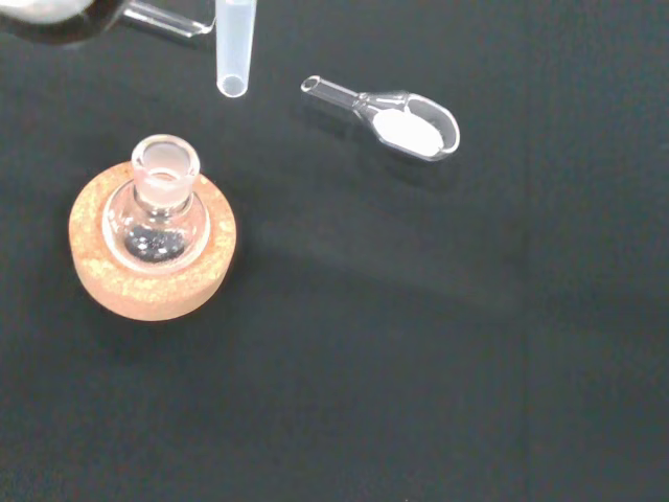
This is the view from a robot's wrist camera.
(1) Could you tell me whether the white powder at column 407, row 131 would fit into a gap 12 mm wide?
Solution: No.
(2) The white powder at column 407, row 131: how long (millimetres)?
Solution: Estimated 46 mm.
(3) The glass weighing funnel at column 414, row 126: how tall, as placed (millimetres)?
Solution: I'd say 18 mm.
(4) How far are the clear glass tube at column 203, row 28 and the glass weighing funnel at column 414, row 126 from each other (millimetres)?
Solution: Close to 147 mm.
